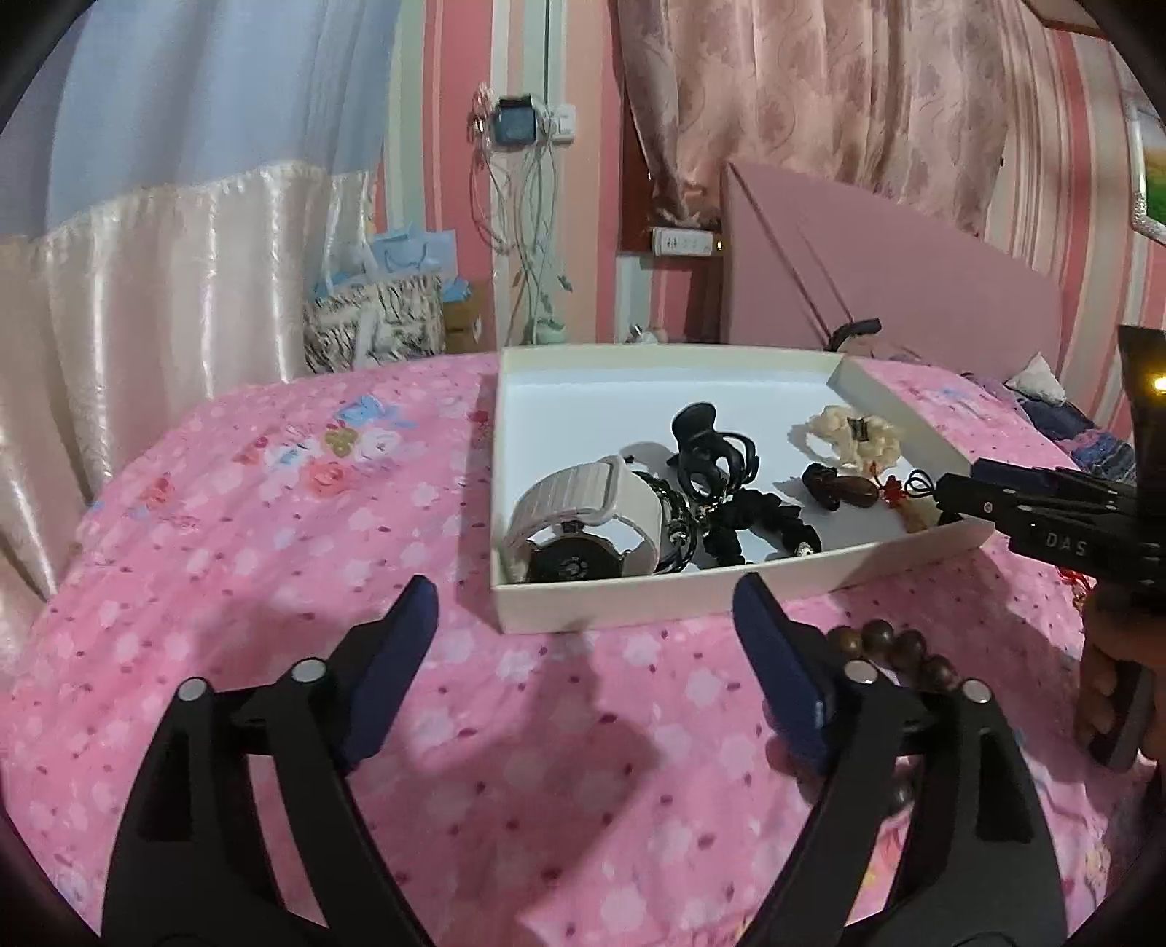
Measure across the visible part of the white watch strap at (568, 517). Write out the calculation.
True size: about 5.5 cm
Edges: (511, 521), (661, 513)
Apparent size = sqrt((661 - 511)^2 + (521 - 513)^2) = 150 px
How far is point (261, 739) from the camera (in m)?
0.054
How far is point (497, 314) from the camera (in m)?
1.015
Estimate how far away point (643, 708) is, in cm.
15.2
